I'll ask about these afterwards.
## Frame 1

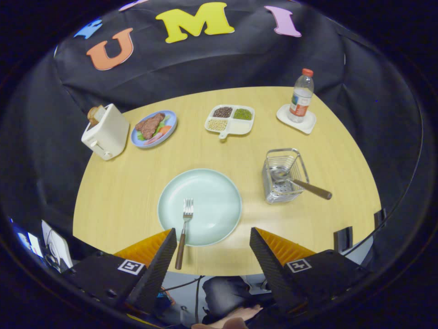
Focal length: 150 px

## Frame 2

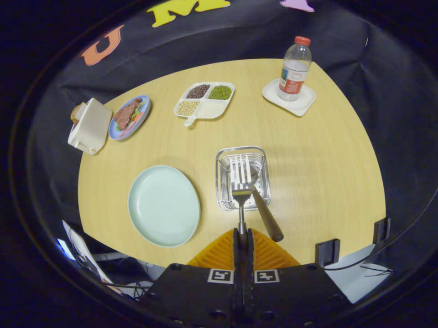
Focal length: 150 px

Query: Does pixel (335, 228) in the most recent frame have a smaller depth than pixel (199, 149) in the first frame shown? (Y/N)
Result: Y.
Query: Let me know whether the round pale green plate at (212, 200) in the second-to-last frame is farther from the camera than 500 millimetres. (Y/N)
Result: N.
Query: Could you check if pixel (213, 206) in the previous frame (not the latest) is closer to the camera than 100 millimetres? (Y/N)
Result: N.
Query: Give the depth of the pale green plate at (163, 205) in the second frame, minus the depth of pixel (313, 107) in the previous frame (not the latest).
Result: -181 millimetres.
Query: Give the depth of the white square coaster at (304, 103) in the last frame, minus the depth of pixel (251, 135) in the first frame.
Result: -124 millimetres.
